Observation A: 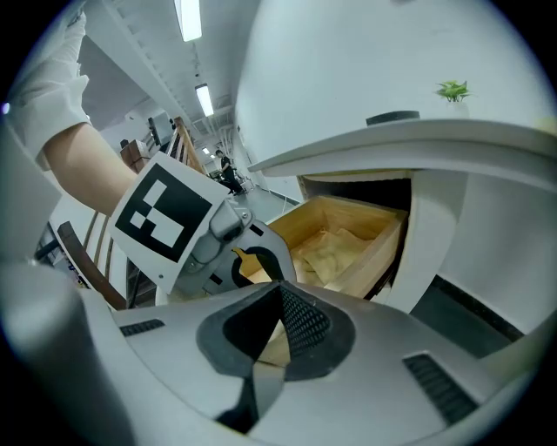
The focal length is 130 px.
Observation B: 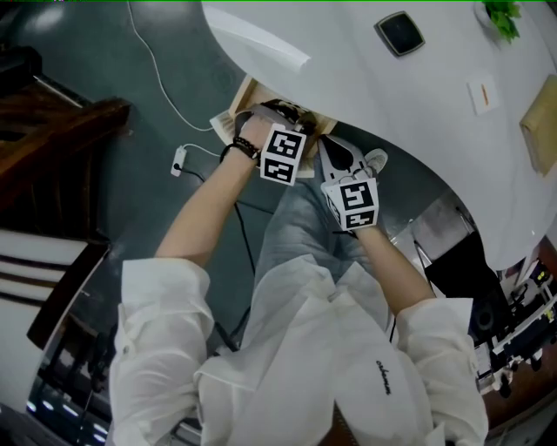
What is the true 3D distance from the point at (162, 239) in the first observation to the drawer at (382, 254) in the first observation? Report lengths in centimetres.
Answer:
I'd say 24 centimetres.
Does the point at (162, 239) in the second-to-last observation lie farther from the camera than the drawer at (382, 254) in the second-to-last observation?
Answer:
no
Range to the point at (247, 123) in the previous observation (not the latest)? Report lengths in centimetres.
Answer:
Estimated at 236 centimetres.
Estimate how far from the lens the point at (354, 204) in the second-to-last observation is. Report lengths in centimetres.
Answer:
Roughly 25 centimetres.
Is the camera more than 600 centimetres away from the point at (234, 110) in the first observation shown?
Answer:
no
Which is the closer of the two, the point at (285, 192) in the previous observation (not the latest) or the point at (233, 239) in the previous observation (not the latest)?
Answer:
That's the point at (233, 239) in the previous observation (not the latest).
